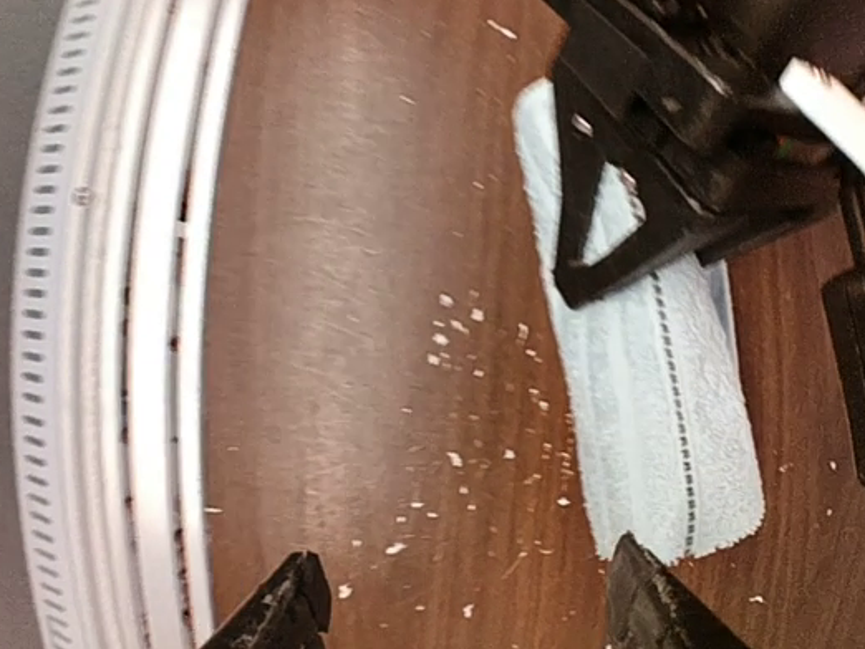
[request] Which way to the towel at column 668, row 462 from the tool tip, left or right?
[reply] Looks like right.
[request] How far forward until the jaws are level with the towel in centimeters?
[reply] The towel is 5.1 cm ahead.
